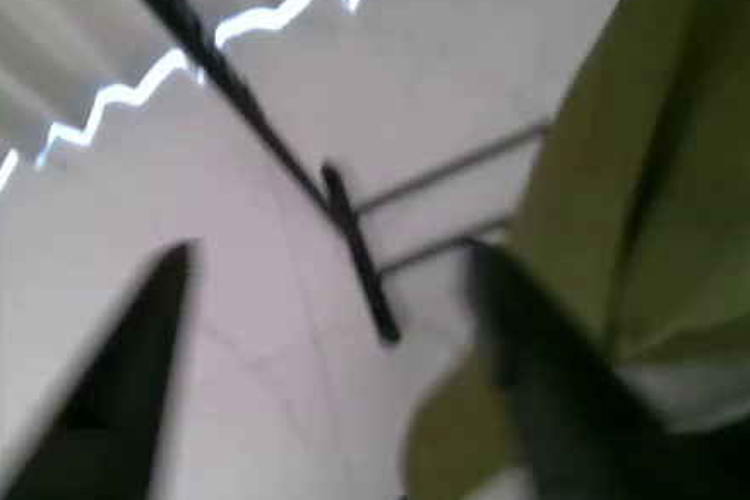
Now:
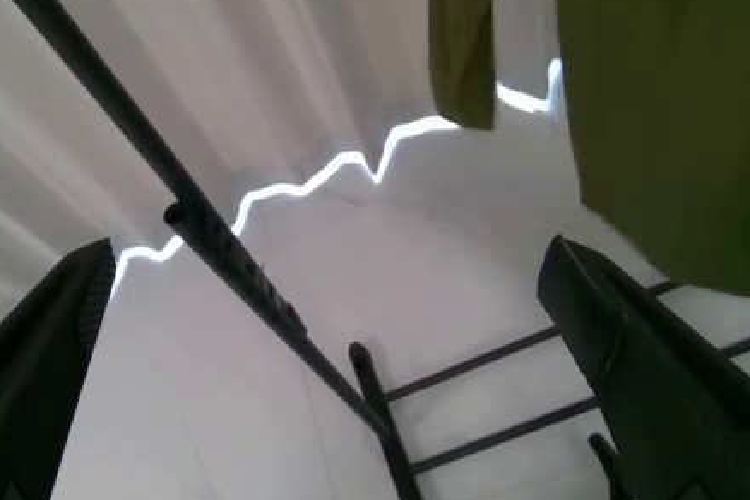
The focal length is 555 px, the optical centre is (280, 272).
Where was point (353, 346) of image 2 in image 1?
[326, 163]
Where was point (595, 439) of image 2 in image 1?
hidden
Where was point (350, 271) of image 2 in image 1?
[324, 98]
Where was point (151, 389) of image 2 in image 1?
[135, 222]
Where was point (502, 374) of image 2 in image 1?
[466, 184]
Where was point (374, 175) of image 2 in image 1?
[348, 3]
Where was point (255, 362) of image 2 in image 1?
[233, 190]
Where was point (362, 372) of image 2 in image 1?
[333, 189]
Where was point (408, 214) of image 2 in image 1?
[383, 38]
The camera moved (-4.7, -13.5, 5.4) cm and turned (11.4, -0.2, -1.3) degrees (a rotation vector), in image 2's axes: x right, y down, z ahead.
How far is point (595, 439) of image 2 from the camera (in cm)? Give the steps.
Same point in image 1: hidden, so can't triangulate
Depth: about 89.7 cm
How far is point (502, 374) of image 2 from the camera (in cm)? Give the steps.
Same point in image 1: (466, 184)
Lens distortion: small
With the camera's turn undone = (466, 184) rotated by (-11.4, 0.2, 1.3) degrees = (467, 299)
Disparity in y = 299 - 374 = -75 px
Pixels from centre = 299 - 272 = 27 px
Depth = (focal length * move down - pixels from centre * move ahead) / disparity = (555 * (-13.5) - 27 * 5.4) / (-75) = (-7492.5 - 145.8) / (-75) = -7638.3 / (-75) = 101.8 cm
